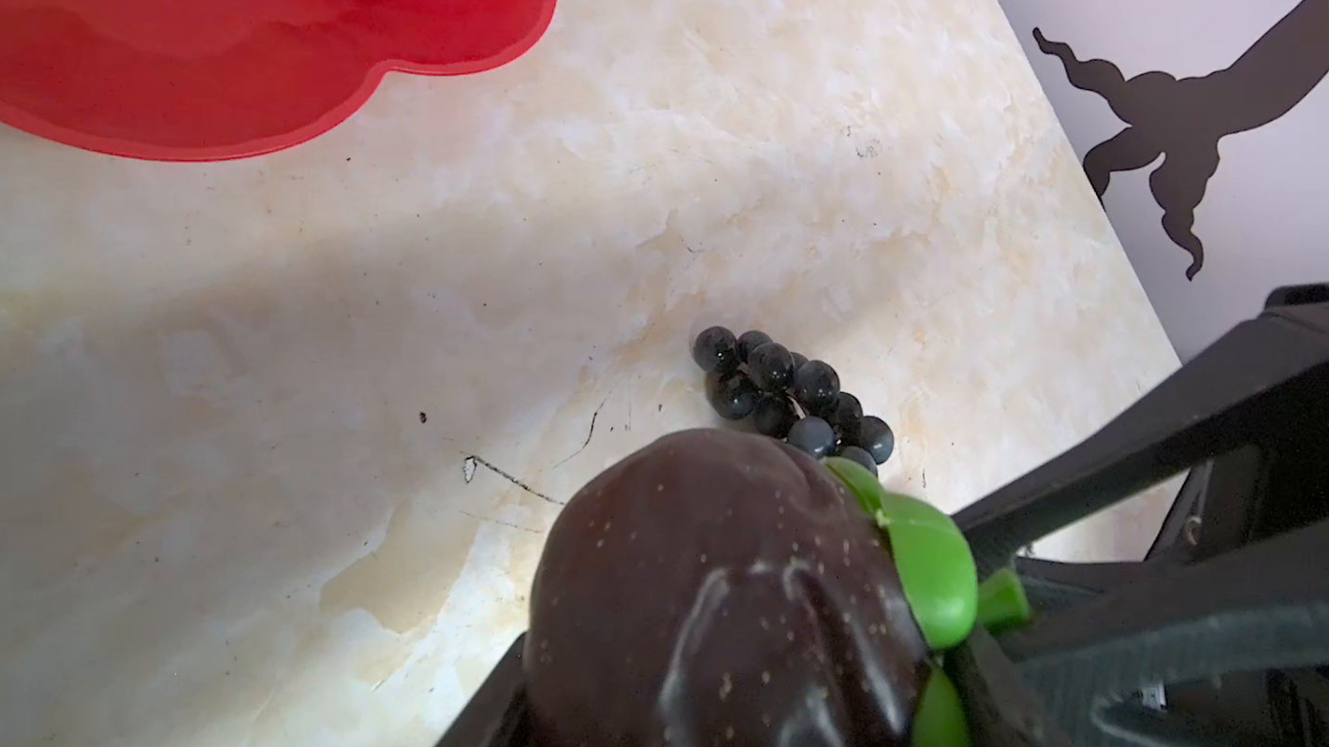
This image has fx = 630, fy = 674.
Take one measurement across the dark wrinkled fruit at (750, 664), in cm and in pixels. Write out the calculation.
Actual size ≈ 4.9 cm
Opposite edges: (525, 664), (928, 664)
Size in the image = 928 - 525 = 403 px
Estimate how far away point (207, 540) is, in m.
0.163
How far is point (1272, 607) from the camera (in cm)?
8.3
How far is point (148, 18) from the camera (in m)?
0.187
